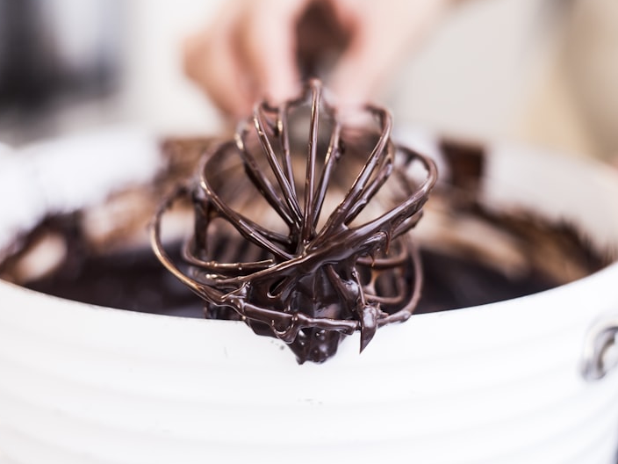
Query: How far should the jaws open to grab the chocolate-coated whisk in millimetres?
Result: 65 mm
